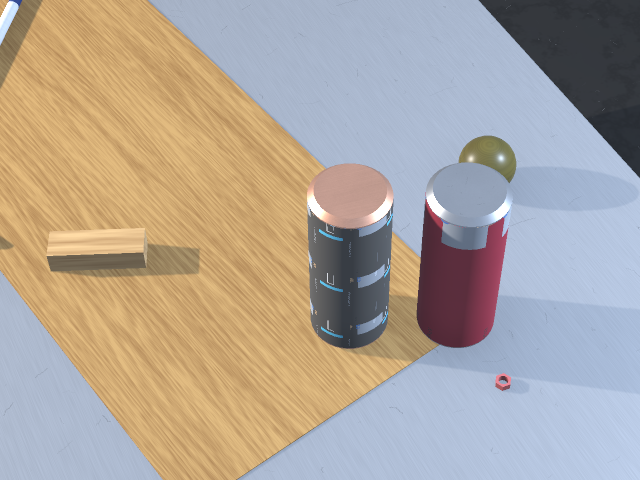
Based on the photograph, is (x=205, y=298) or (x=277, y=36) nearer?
(x=205, y=298)

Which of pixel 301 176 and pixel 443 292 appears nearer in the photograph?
pixel 443 292

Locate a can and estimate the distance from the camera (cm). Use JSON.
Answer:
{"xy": [462, 253], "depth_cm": 78.4}

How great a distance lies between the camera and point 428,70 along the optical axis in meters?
1.044

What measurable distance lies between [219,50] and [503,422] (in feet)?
1.359

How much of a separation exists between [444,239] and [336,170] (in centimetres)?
7.9

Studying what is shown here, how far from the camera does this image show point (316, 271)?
0.815 m

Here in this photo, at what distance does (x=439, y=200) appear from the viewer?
30.43 inches

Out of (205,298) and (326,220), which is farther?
(205,298)

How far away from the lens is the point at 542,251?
92.1 centimetres

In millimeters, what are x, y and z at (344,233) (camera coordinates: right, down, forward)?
(15, -4, 770)

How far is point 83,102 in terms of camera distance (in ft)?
3.359

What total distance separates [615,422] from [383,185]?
0.722ft

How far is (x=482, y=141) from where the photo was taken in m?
0.933

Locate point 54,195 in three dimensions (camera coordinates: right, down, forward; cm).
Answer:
(-19.9, -3.3, 96.0)

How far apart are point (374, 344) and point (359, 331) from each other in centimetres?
2.6

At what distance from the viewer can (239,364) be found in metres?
0.860

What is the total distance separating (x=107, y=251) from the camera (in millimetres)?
902
